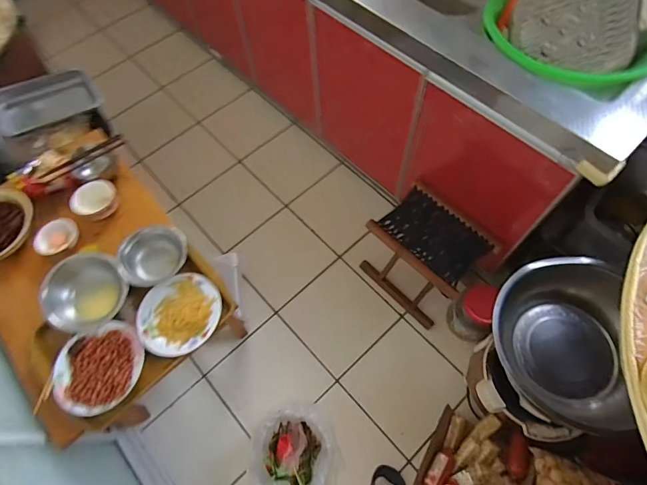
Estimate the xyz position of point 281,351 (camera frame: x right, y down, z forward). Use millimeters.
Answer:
(-143, 372, 1327)

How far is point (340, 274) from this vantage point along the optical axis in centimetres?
143.2

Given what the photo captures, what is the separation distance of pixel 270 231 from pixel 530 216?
892 millimetres

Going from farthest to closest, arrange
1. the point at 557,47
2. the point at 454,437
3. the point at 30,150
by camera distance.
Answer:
the point at 30,150 > the point at 454,437 > the point at 557,47

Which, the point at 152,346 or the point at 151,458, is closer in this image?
the point at 152,346

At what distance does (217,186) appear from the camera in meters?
1.643

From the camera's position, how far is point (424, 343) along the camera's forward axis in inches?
51.39

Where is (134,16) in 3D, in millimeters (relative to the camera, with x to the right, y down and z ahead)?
(-1068, -1277, 2204)

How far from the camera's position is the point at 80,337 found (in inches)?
36.02

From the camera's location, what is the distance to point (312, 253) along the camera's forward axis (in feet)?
4.882

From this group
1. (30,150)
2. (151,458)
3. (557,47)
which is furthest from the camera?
(30,150)

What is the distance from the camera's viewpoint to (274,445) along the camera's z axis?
3.604 feet

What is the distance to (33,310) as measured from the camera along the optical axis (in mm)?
1024

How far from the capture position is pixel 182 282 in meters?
1.001

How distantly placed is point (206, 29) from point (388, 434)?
192.0 centimetres

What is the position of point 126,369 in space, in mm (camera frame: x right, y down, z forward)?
(-446, 288, 883)

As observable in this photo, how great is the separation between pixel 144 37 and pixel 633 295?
2.443m

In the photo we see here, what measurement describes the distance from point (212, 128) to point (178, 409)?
1216 millimetres

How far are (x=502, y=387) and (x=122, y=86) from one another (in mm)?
2076

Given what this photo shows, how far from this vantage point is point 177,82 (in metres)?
1.968

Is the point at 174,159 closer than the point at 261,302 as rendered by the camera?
No

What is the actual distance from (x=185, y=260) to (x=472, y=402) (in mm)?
943

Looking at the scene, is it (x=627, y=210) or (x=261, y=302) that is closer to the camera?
(x=627, y=210)
